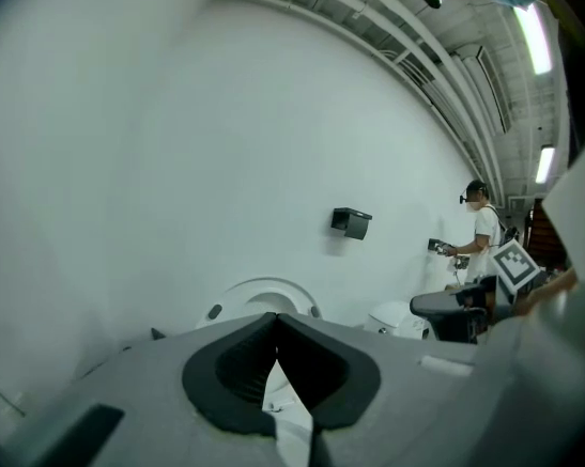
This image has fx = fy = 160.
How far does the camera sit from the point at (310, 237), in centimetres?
Depth: 79.1 centimetres.

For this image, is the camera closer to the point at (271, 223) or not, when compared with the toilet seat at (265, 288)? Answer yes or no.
No

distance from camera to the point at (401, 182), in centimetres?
I'd estimate 104.7 centimetres.

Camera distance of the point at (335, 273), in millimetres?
869 millimetres, roughly.

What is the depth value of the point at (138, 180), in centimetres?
About 47.6 centimetres from the camera.

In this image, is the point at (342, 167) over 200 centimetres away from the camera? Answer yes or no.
No

